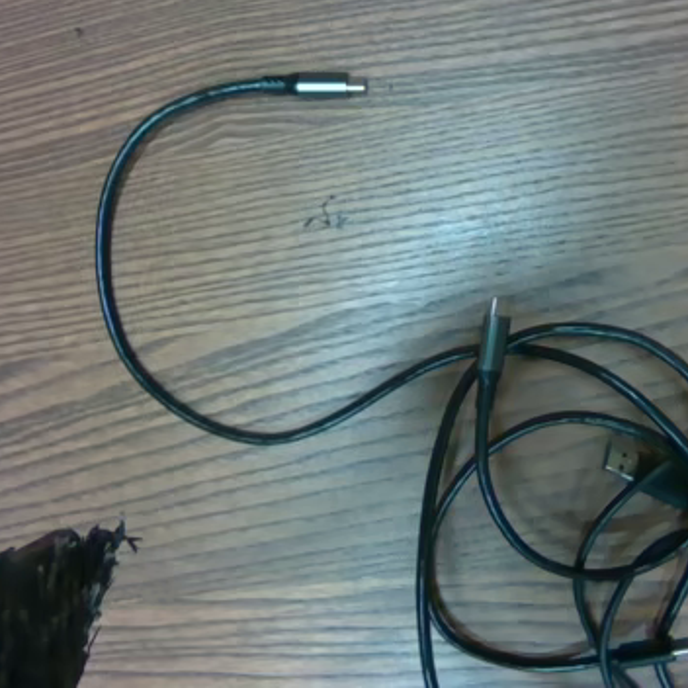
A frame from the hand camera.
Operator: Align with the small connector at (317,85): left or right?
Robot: Looks like left.
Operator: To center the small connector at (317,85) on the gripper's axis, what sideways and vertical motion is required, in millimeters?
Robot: Shift 44 mm left and 56 mm up.
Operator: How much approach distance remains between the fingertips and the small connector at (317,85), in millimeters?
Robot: The small connector at (317,85) is 211 mm ahead.
